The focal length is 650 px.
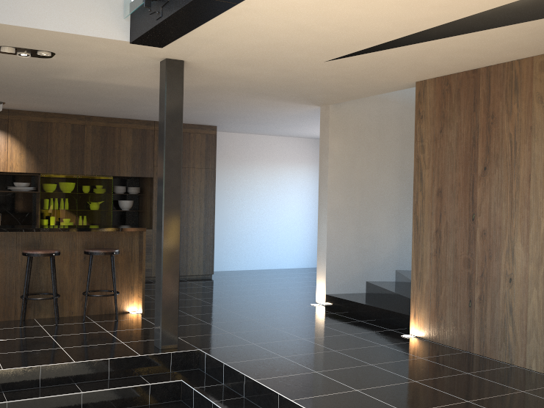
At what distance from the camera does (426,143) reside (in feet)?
22.1

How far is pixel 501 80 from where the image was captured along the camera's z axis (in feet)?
19.2

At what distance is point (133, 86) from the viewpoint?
7.60 m

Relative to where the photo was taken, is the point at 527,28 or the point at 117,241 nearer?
the point at 527,28

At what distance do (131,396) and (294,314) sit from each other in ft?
9.65

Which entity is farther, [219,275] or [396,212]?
[219,275]

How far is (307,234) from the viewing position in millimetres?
13551

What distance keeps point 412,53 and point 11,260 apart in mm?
4852

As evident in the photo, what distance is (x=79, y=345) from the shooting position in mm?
6154

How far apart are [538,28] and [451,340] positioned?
3.11 metres

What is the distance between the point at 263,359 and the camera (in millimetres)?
5748

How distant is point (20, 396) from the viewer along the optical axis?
5.15 metres

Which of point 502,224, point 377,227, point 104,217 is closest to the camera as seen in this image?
point 502,224

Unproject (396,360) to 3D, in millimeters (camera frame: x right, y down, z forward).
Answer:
(1112, 1396, 5782)

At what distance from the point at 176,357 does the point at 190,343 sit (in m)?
0.36

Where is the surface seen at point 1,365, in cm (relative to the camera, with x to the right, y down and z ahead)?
(-223, 133, 539)

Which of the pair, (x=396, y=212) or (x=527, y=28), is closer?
(x=527, y=28)

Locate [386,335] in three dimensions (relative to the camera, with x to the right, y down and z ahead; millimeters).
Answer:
(1209, 1391, 6851)

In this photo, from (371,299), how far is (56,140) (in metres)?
5.51

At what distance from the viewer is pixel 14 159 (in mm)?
9985

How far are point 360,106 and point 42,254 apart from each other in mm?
4500

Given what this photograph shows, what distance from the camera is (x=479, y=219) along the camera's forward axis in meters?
6.07

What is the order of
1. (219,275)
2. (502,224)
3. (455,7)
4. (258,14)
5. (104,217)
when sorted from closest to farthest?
(455,7) → (258,14) → (502,224) → (104,217) → (219,275)
